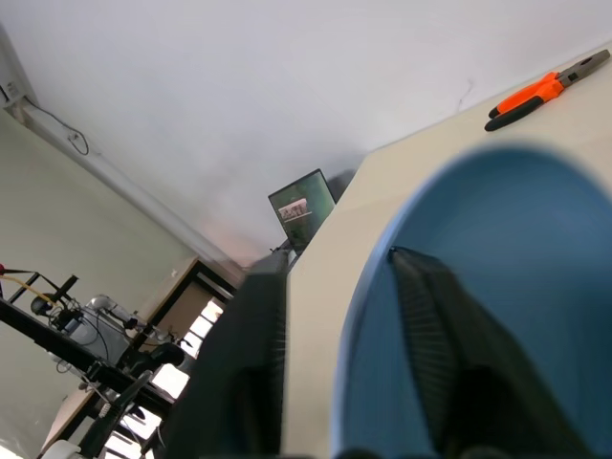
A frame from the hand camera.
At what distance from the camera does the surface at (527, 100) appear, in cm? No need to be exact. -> roughly 48 cm
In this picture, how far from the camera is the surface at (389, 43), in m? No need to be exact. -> roughly 0.62 m
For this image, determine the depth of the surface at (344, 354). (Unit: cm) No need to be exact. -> roughly 9 cm
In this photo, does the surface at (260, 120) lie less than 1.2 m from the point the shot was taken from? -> yes
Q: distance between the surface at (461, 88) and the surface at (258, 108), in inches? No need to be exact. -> roughly 19 in
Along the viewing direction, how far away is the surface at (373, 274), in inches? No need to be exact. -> roughly 4 in
